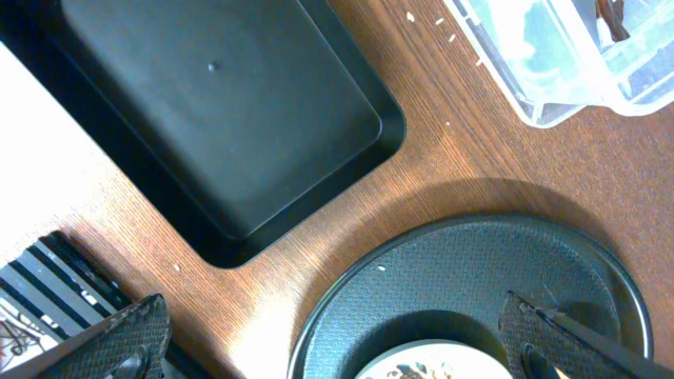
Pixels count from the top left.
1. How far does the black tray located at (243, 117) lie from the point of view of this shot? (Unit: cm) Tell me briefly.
About 28.3 centimeters.
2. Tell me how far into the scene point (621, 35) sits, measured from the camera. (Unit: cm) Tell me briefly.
Depth: 25.4 centimeters.
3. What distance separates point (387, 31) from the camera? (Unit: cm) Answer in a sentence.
The camera is 27.7 centimeters from point (387, 31).
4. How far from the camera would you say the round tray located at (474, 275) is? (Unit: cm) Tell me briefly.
Estimated at 32.8 centimeters.
